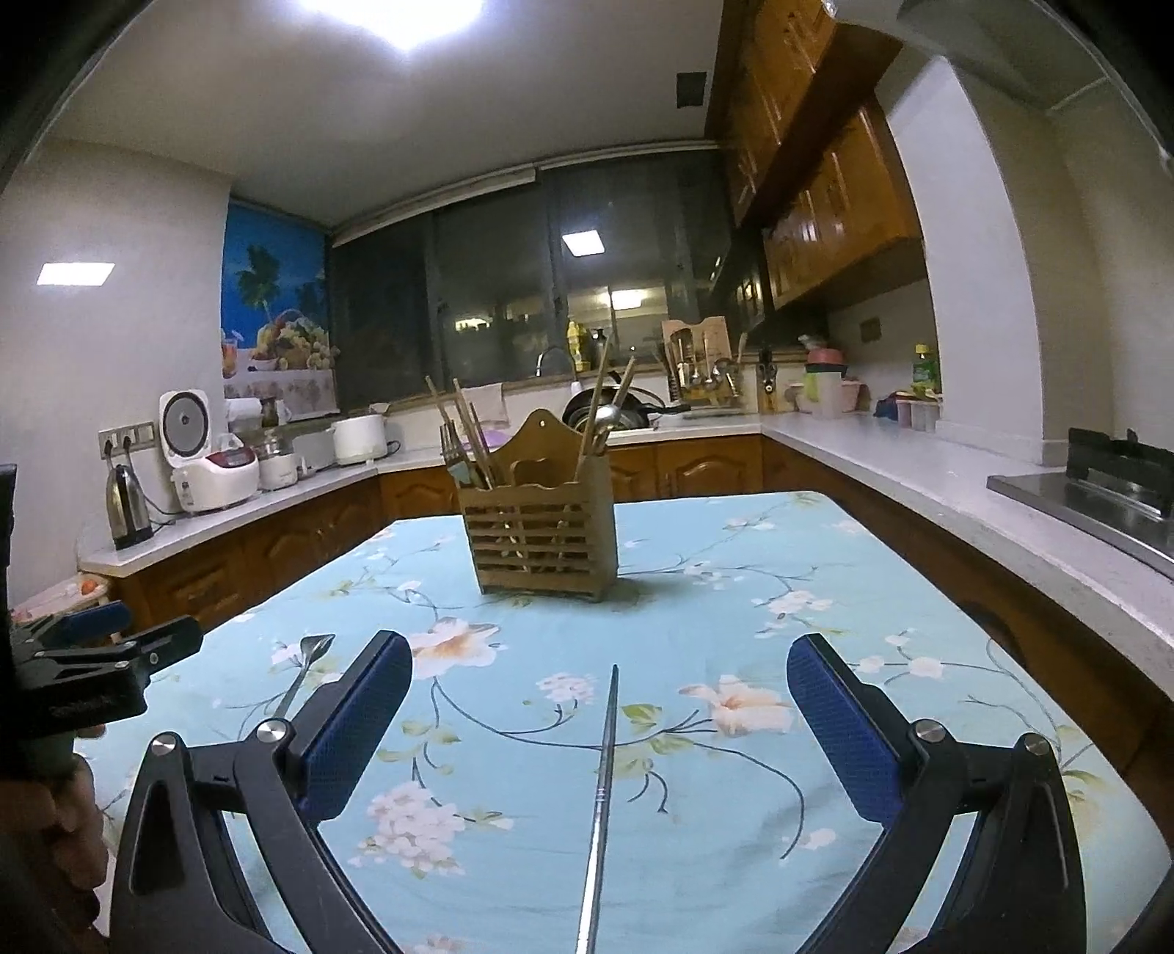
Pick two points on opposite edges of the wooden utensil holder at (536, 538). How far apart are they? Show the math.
Real size: about 15.6 cm
Opposite edges: (462, 514), (613, 501)
Size in pixels = sqrt((613 - 462)^2 + (514 - 501)^2) = 152 px
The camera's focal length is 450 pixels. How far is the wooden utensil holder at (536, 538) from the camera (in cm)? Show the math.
Distance from the camera = focal length * real size / size in pixels = 450 * 15.6 / 152 = 46.2 cm
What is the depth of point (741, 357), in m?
1.66
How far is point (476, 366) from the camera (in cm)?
217.8
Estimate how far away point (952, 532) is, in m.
0.37
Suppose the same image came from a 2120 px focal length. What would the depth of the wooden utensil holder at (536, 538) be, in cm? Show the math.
Distance from the camera = focal length * real size / size in pixels = 2120 * 15.6 / 152 = 217.6 cm
